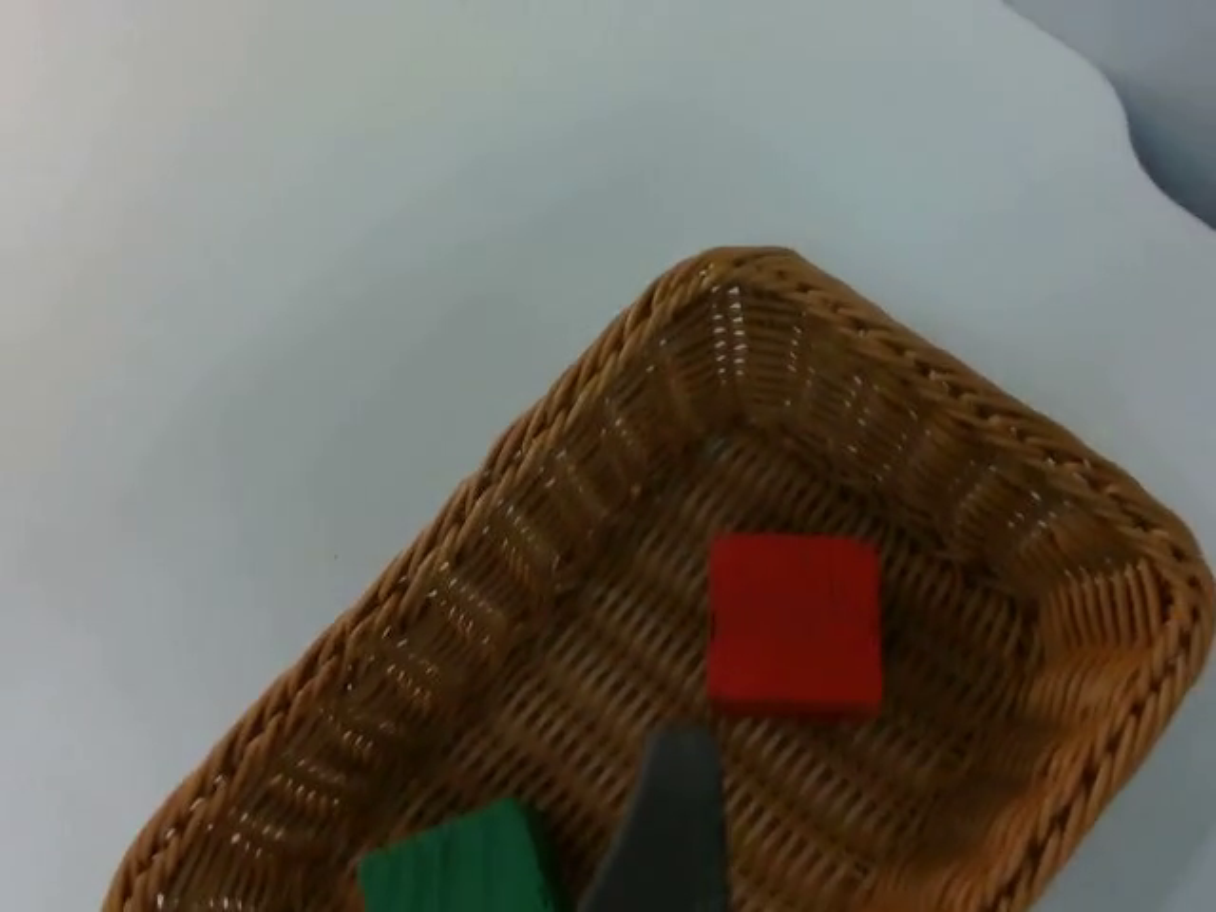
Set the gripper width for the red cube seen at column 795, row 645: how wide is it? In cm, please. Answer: The red cube seen at column 795, row 645 measures 4.6cm across.
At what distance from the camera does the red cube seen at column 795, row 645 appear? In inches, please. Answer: Along the camera's viewing axis, the red cube seen at column 795, row 645 is 12.9in out.
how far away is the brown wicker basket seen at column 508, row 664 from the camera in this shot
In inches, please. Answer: The brown wicker basket seen at column 508, row 664 is at a depth of 15.3in.
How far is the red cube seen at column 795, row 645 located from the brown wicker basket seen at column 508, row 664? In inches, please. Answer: Going straight from the red cube seen at column 795, row 645 to the brown wicker basket seen at column 508, row 664 covers 4.2in.
